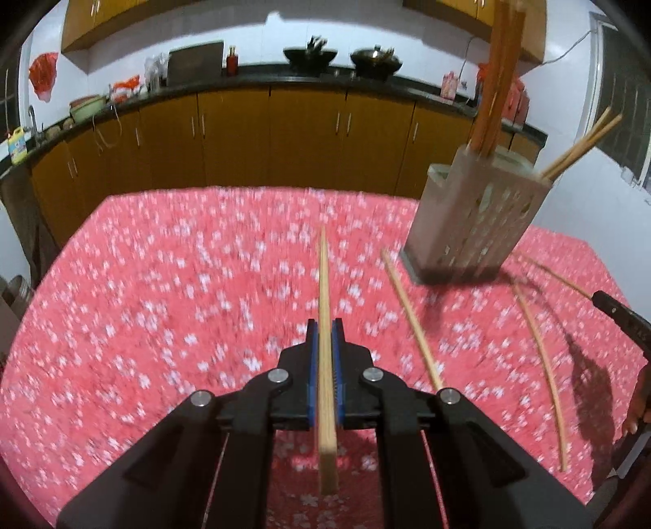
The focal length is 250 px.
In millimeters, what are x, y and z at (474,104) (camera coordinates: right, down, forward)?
(1205, -1298, 1432)

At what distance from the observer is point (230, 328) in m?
0.188

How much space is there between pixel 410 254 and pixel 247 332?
0.588 ft

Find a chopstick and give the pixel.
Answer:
[324,277]

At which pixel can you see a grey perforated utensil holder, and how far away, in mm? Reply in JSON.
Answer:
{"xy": [476, 219], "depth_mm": 190}

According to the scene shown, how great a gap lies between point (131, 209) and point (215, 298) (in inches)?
9.66

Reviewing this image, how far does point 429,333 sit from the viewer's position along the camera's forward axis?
203mm

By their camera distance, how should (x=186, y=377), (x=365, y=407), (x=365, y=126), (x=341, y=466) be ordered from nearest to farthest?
(x=365, y=407), (x=341, y=466), (x=186, y=377), (x=365, y=126)

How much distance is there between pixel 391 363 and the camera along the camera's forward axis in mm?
181

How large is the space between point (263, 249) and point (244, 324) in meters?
0.093

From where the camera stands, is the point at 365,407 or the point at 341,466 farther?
the point at 341,466

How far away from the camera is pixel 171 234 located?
10.29 inches

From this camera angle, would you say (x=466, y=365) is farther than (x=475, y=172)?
Yes

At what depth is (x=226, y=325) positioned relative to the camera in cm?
19.0

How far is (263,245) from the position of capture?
0.263m

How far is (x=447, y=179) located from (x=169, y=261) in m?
0.279

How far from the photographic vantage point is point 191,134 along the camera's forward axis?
106.0cm

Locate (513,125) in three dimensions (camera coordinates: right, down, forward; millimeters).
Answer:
(1458, -1083, 1279)

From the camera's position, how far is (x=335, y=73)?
1114 mm

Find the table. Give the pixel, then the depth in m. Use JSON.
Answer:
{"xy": [171, 285], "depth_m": 0.209}
